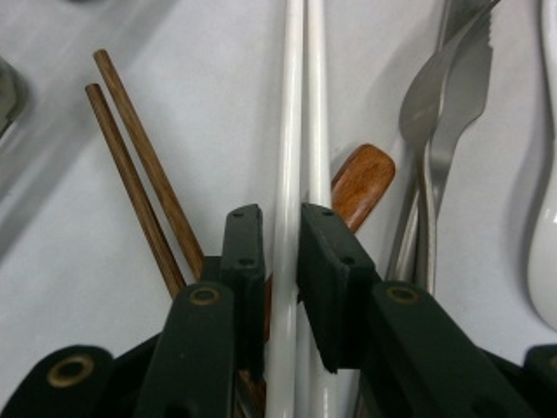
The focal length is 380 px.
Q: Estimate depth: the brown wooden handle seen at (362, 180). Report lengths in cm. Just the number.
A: 12.5
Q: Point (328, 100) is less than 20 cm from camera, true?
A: Yes.
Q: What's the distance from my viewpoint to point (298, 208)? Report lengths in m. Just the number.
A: 0.110
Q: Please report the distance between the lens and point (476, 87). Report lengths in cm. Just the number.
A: 14.0
